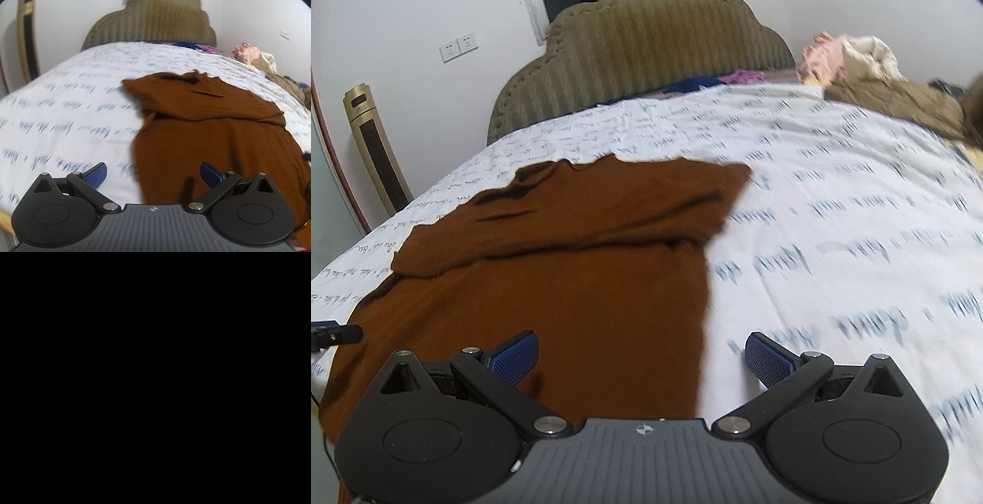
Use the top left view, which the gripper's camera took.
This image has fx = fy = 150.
For this image, is the white sheet located at [68, 116] less than 40 centimetres away from the camera? True or false?
true

How much farther from the camera is the brown sweater located at [223, 140] than pixel [90, 183]?
11.0 centimetres

Is pixel [98, 47] nearer the camera than pixel [155, 95] is? True or false?
false

What's the distance from my viewpoint to pixel [136, 12]?
102.5 centimetres

what depth is pixel [78, 76] at
32.6 centimetres

Estimate the distance from the camera to pixel [146, 128].
21.4 centimetres

